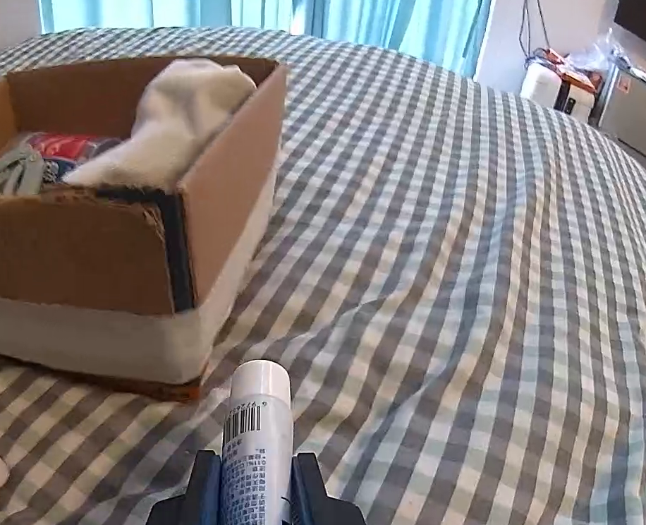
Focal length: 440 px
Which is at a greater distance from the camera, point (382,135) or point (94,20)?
point (94,20)

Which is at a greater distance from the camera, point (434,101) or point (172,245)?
point (434,101)

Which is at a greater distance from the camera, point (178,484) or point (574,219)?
point (574,219)

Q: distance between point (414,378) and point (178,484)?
4.7 inches

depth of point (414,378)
8.0 inches

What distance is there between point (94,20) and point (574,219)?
46.7 inches

